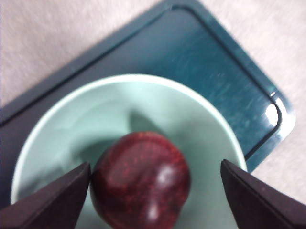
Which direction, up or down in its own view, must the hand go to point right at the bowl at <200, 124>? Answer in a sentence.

Go up.

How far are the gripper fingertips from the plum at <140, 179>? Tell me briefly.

1.7 cm away.

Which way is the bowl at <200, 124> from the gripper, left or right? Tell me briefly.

Should be right.

